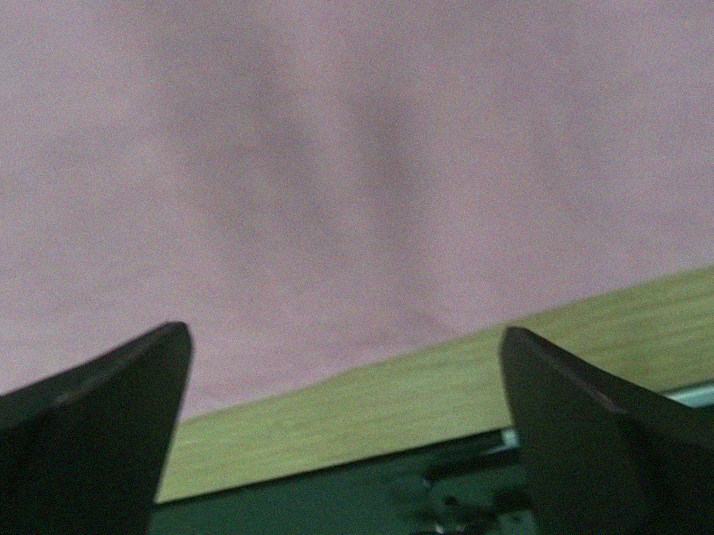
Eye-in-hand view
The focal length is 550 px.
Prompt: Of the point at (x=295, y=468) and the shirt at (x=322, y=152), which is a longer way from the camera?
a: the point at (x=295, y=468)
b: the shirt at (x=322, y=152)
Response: a

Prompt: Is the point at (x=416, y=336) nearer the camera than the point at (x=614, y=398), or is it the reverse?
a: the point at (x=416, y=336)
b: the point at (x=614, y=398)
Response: b

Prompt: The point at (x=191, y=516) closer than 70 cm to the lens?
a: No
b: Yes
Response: b

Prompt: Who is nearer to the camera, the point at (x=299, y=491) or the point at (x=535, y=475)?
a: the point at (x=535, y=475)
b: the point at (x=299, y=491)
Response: a

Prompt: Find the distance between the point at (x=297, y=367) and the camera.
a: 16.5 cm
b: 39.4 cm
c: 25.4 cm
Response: c

